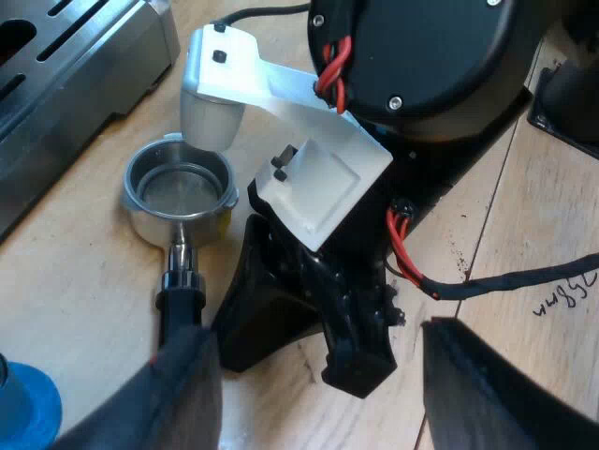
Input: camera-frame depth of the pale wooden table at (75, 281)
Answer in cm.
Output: 31.1 cm
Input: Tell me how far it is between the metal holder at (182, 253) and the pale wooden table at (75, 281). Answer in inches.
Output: 2.3 in
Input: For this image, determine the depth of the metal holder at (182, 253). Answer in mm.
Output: 311 mm
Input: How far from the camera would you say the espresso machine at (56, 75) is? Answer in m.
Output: 0.305 m
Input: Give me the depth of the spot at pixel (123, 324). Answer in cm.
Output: 30.5 cm
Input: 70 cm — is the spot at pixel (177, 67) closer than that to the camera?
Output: yes
